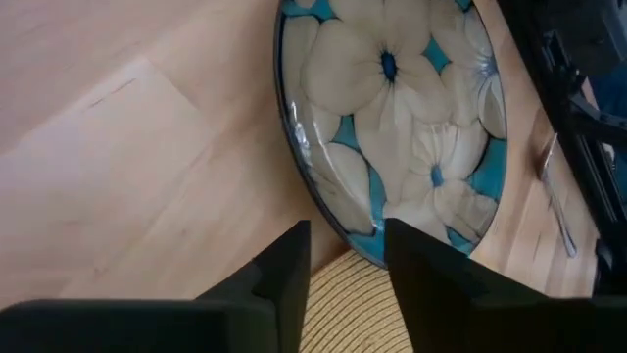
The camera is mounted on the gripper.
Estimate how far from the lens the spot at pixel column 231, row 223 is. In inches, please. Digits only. 5.5
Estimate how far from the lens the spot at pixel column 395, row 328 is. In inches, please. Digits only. 7.8
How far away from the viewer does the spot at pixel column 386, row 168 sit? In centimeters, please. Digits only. 20.0
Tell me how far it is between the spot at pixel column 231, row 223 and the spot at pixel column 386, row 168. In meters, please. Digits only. 0.104
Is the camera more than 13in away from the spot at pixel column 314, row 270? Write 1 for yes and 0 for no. 0
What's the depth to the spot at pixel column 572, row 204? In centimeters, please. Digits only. 41.5
